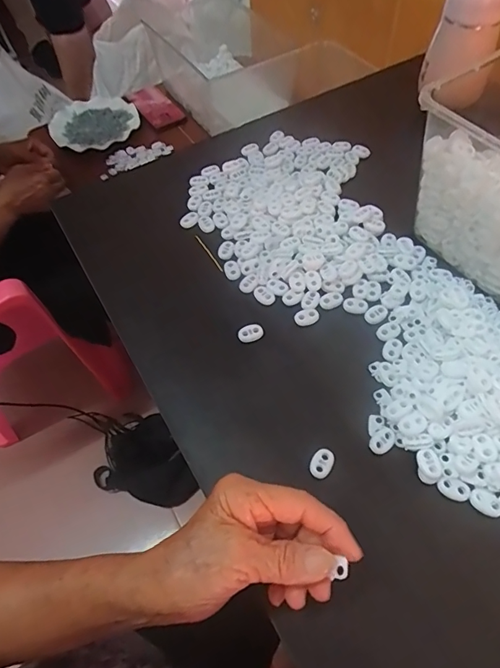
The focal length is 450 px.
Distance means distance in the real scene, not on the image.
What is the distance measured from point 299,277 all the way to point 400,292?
9.4cm

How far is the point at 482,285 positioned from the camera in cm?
41.9

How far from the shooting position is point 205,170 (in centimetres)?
53.0

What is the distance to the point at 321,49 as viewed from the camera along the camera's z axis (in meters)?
0.843

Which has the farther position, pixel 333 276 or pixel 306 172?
pixel 306 172

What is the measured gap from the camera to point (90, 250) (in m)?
0.764

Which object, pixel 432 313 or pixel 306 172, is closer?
pixel 432 313

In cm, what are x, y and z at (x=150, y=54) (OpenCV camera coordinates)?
(-29.4, -82.5, 131.9)

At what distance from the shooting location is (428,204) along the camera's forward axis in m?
0.425

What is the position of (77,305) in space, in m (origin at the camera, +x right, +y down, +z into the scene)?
(-0.370, -0.060, 0.952)

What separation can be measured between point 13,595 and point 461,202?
449mm

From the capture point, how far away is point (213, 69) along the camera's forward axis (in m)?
1.103

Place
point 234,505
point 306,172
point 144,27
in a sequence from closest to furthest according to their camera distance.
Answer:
point 234,505
point 306,172
point 144,27

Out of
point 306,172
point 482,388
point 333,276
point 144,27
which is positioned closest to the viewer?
point 482,388

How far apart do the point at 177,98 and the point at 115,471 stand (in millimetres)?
908

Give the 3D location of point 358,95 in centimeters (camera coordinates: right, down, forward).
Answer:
(15.7, -34.4, 64.3)

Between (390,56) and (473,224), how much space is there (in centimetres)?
51.8

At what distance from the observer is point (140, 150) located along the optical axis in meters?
0.961

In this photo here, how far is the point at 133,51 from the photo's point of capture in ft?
4.161

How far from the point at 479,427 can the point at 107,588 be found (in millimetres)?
276

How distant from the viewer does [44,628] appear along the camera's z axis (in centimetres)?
28.0

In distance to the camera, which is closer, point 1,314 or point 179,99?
point 1,314

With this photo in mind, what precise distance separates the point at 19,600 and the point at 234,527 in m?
0.162
